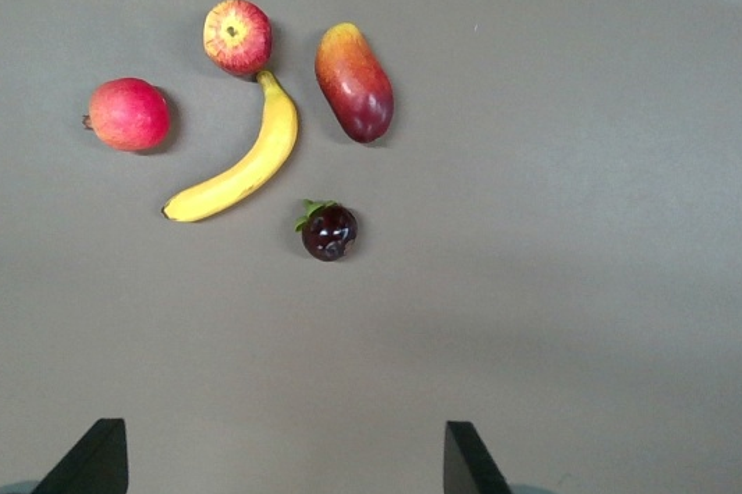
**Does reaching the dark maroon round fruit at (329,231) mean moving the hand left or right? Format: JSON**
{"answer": "right"}

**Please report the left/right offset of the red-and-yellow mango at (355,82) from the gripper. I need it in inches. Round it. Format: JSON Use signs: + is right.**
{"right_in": 2}

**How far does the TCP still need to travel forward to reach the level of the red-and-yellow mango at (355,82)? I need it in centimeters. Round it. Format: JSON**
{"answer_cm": 39}

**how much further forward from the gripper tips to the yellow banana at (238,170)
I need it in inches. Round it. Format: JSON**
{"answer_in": 16}

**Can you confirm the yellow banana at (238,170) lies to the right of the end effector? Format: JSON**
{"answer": false}

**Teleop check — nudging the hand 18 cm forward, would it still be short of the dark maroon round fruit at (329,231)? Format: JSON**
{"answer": true}

